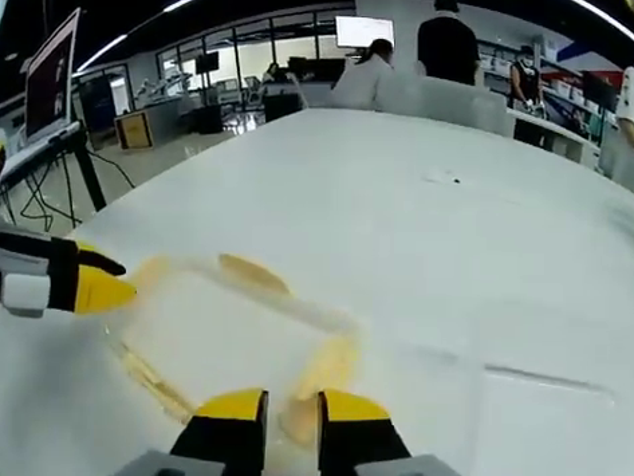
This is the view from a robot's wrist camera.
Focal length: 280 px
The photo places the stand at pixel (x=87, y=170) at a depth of 49 cm.
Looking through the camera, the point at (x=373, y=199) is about 33 cm away.
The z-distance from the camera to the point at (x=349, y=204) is 32 cm.
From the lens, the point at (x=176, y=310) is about 19 cm away.
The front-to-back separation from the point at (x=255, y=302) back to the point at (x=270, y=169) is 23 cm.
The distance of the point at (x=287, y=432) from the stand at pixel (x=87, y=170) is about 70 cm.
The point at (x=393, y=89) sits 88 cm from the camera.
